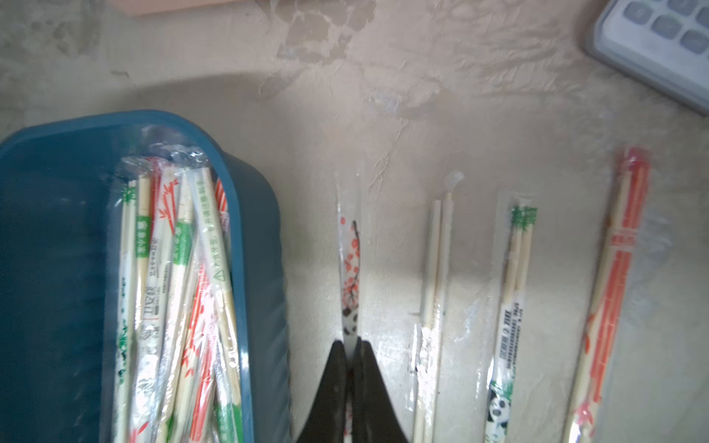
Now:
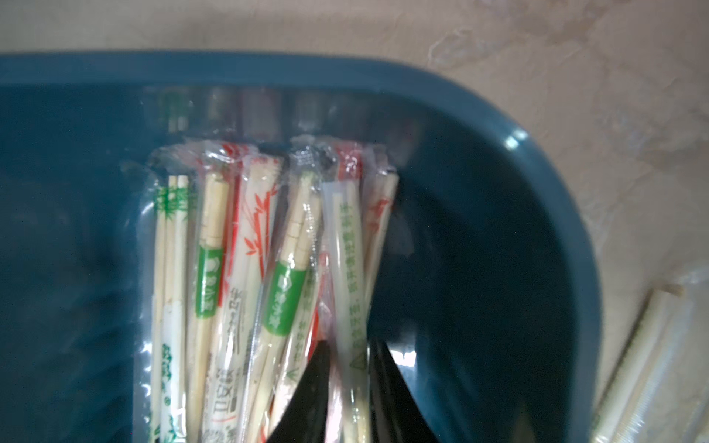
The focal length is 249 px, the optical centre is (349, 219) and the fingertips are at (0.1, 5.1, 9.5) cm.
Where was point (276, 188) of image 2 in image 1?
[177, 179]
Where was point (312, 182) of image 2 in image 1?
[186, 172]
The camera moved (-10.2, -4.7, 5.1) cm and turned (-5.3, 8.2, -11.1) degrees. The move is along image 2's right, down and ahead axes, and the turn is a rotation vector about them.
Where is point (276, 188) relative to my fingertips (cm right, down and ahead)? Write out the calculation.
Match in image 1: (177, 179)
Lens distortion: small
Corrected for the turn = (177, 179) rotated by (5.3, -8.2, 11.1) degrees = (128, 107)
Shift in x = 128 − 276 = -148 px
Pixels from centre = 128 − 349 = -221 px
Depth = (focal length × move right − pixels from centre × move ahead) / shift = (249 × (-10.2) − (-221) × 5.1) / (-148) = (-2539.8 − (-1127.1)) / (-148) = -1412.7 / (-148) = 9.5 cm
Right of the camera = (x − centre x) × depth / focal length = (276 − 349) × 9.5 / 249 = -2.8 cm
Down from the camera = (y − centre y) × depth / focal length = (188 − 219) × 9.5 / 249 = -1.2 cm
Offset = (right, down, depth) − fingertips = (-2.8, -1.2, 9.5) − (0.1, 5.1, 9.5) = (-2.9, -6.3, 0.0) cm
If I closed now, would that point be between the fingertips? no
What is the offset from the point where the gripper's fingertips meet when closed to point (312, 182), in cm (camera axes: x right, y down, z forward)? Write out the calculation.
Match in image 1: (186, 172)
Lens distortion: small
Corrected for the turn = (186, 172) rotated by (5.3, -8.2, 11.1) degrees = (140, 102)
Shift in x = 140 − 312 = -172 px
Pixels from centre = 140 − 349 = -209 px
Depth = (focal length × move right − pixels from centre × move ahead) / shift = (249 × (-10.2) − (-209) × 5.1) / (-172) = (-2539.8 − (-1065.9)) / (-172) = -1473.9 / (-172) = 8.6 cm
Right of the camera = (x − centre x) × depth / focal length = (312 − 349) × 8.6 / 249 = -1.3 cm
Down from the camera = (y − centre y) × depth / focal length = (182 − 219) × 8.6 / 249 = -1.3 cm
Offset = (right, down, depth) − fingertips = (-1.3, -1.3, 8.6) − (0.1, 5.1, 9.5) = (-1.4, -6.4, -0.9) cm
If I closed now, would that point be between the fingertips? no
